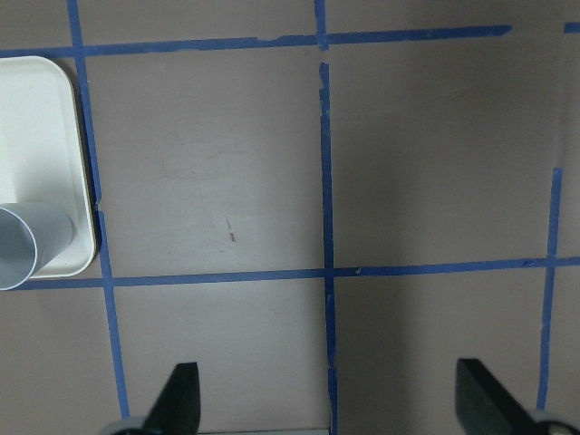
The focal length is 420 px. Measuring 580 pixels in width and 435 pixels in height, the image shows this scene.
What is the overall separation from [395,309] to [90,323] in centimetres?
34.1

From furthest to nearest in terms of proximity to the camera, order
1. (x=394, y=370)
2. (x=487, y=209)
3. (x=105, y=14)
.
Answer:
(x=394, y=370) > (x=487, y=209) > (x=105, y=14)

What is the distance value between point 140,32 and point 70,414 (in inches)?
17.14

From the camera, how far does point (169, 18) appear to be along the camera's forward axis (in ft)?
1.339

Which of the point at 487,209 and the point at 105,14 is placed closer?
the point at 105,14

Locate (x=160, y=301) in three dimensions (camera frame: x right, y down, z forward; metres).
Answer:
(-0.146, 0.091, 0.465)

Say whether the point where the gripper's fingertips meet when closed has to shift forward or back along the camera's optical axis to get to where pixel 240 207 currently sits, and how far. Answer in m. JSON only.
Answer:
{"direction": "forward", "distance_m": 0.285}

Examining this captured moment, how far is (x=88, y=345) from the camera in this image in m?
0.475

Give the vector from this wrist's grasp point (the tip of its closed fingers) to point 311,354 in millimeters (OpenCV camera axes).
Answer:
(9, 97, 318)

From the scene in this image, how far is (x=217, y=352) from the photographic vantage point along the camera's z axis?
47.7cm

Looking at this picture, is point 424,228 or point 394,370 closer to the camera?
point 424,228

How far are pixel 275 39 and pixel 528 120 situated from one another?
27.0 centimetres

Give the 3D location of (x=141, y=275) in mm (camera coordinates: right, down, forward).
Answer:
(-165, 62, 459)

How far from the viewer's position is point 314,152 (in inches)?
17.09

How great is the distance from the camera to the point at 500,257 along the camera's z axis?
1.499ft

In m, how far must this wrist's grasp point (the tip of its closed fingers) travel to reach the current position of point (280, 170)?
0.299

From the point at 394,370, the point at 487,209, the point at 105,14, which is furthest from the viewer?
the point at 394,370

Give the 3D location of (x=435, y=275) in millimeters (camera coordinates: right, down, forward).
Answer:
(157, 62, 461)

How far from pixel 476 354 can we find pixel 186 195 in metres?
0.370

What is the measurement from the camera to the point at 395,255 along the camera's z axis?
1.495ft

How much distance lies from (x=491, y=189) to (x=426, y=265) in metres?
0.105

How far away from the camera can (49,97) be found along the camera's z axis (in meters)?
0.419

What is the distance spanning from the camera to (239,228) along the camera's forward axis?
44.9 centimetres

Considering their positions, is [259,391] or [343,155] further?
[259,391]

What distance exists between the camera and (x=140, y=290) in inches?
18.20

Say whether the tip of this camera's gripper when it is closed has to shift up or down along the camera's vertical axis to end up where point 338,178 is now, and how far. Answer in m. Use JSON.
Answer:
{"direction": "up", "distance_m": 0.101}

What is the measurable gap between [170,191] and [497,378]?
0.425m
